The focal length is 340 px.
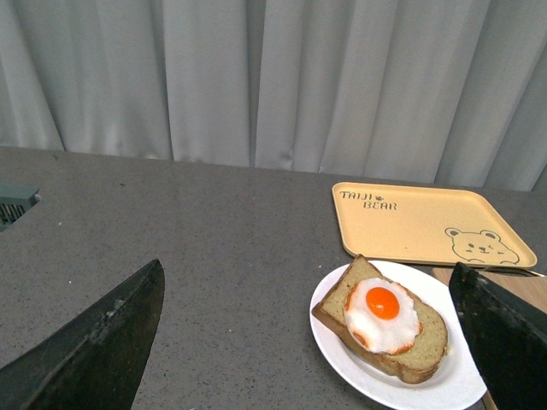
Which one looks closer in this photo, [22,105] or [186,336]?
[186,336]

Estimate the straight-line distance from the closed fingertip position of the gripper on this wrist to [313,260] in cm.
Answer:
42.6

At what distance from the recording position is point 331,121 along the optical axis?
699 mm

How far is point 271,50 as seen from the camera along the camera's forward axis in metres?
0.613

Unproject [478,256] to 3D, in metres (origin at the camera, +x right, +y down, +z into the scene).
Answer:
(0.335, 0.076, 0.552)

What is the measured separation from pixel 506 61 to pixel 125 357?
774 millimetres

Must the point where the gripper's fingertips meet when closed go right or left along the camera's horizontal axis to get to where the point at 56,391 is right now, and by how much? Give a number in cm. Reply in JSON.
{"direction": "left", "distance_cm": 4.7}

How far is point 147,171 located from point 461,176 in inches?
26.94

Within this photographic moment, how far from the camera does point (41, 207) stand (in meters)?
0.594

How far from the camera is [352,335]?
1.134 feet

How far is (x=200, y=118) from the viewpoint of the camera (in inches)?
28.05

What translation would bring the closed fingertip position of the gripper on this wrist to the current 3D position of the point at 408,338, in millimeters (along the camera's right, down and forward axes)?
(130, 115, 249)

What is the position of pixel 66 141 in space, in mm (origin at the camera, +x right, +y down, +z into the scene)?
(-477, -159, 781)

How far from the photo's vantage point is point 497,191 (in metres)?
0.751

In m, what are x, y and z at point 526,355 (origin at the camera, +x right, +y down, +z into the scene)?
(0.054, 0.031, 0.072)

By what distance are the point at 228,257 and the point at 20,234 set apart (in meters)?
0.330

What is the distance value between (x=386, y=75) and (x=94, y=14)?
21.80 inches

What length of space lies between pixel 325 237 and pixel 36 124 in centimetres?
67.6

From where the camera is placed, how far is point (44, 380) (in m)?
0.058

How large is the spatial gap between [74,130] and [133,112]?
0.543 ft

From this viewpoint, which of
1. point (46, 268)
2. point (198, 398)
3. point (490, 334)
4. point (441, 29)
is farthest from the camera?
point (441, 29)

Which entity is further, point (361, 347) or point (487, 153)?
point (487, 153)

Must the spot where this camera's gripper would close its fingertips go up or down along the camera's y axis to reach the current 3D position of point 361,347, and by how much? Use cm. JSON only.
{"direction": "down", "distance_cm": 12.0}

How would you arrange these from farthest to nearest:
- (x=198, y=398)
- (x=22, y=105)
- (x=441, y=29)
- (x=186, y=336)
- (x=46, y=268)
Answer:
1. (x=22, y=105)
2. (x=441, y=29)
3. (x=46, y=268)
4. (x=186, y=336)
5. (x=198, y=398)

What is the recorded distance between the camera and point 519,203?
28.08 inches

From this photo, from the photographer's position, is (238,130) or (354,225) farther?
(238,130)

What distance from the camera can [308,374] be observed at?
0.365 m
